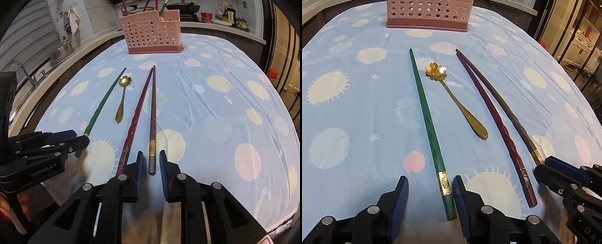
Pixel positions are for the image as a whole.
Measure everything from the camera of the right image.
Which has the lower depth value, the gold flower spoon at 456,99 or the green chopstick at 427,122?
Looks like the green chopstick.
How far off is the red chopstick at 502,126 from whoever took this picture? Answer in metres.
Looks like 0.170 m.
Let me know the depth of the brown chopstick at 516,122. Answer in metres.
Approximately 0.180 m.
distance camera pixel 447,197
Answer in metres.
That's 0.114 m.
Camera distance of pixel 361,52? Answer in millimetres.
Close to 217 mm.
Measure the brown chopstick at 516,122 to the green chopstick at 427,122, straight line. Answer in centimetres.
Just about 10.4 cm.
